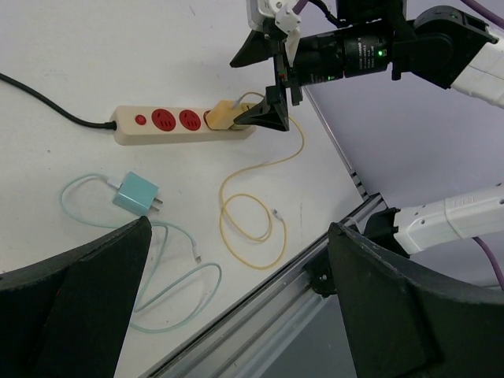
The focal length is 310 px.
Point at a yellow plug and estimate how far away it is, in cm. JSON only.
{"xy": [221, 117], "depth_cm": 46.6}
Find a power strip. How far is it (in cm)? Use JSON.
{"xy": [142, 125], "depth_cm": 42.2}
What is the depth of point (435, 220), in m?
0.443
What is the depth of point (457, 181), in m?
0.694
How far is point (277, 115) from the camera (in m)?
0.398
